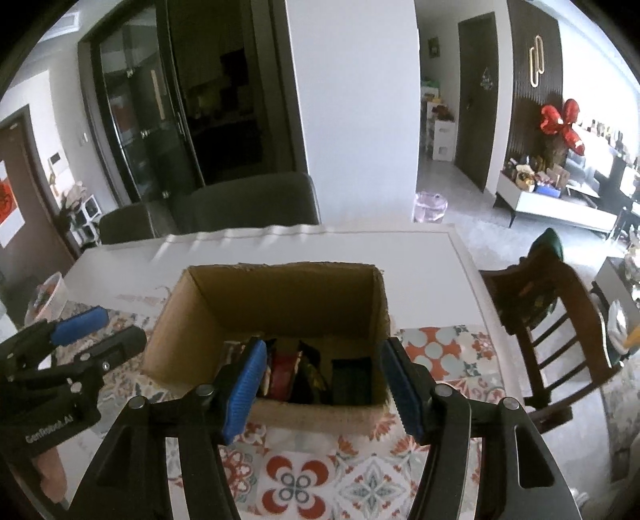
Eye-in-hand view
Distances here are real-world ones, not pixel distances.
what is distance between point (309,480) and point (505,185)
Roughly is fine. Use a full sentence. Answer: Measured in 3D, the distance from point (309,480) to point (505,185) is 237 cm.
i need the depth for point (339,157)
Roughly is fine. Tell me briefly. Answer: The camera's distance to point (339,157) comes out to 116 cm.
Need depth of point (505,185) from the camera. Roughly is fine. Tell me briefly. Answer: In camera coordinates, point (505,185) has a depth of 162 cm.
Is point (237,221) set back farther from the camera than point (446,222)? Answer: nope
